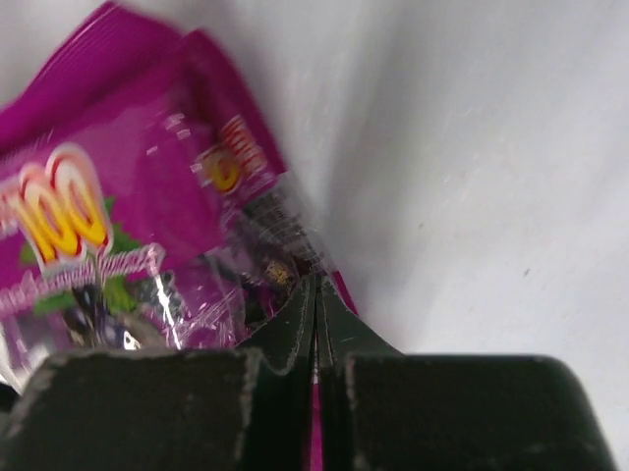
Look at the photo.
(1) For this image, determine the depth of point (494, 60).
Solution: 12.4 cm
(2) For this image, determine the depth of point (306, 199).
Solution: 15.9 cm
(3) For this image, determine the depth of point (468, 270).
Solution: 16.1 cm
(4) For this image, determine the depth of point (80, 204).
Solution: 12.0 cm
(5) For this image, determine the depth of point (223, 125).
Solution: 12.6 cm
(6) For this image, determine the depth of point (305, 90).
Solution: 13.9 cm
